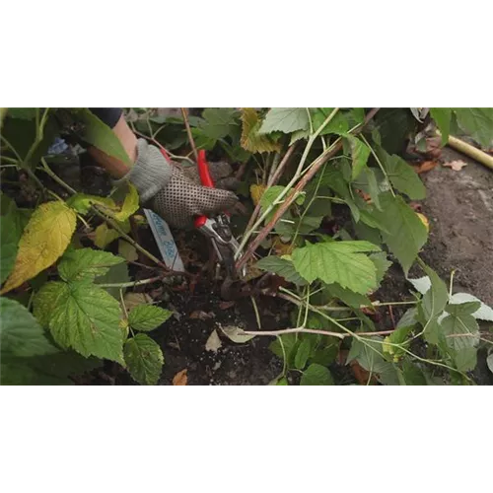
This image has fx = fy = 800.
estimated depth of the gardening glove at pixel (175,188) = 1209 mm
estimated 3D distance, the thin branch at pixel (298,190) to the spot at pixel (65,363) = 384 mm
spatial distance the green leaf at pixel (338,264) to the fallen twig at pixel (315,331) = 135 mm
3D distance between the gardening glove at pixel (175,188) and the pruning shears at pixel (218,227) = 91 mm
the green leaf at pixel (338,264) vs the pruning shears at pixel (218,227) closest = The green leaf
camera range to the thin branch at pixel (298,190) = 1094 mm
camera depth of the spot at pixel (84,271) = 996 mm
